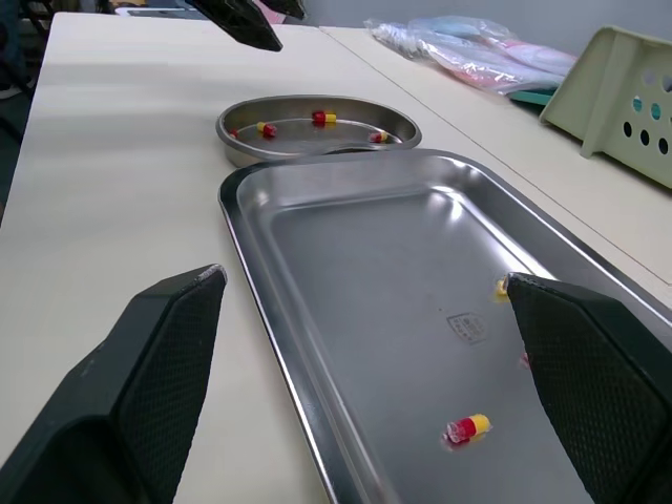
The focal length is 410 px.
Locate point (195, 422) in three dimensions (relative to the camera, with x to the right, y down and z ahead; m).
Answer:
(-0.027, 0.033, 0.079)

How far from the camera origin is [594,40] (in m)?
0.400

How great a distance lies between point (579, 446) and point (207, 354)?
0.242 ft

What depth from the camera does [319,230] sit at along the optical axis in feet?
0.883

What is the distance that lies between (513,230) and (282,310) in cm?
18.4

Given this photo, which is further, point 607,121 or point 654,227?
point 607,121

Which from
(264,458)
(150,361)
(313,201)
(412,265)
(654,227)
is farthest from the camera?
(654,227)

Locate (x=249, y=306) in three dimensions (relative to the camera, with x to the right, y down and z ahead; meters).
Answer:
(-0.046, 0.028, 0.214)

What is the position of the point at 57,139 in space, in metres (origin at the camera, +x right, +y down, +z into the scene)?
(-0.220, -0.089, 0.319)

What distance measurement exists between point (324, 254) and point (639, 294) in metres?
0.180

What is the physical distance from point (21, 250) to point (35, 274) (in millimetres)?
24

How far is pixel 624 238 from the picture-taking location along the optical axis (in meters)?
0.318

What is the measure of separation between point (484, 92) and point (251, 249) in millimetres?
481

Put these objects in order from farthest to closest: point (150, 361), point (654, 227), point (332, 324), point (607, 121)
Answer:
point (607, 121)
point (654, 227)
point (332, 324)
point (150, 361)

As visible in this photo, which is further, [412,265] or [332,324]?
[412,265]

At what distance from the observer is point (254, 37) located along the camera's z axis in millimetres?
307

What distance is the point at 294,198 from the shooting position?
0.938 feet

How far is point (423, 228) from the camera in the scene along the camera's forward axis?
0.944 feet

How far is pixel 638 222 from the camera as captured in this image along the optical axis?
0.343 metres

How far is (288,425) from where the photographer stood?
0.547 feet

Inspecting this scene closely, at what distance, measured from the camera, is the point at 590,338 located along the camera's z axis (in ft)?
0.229

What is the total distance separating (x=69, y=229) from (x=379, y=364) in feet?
0.644

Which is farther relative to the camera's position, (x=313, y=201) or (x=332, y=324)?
(x=313, y=201)
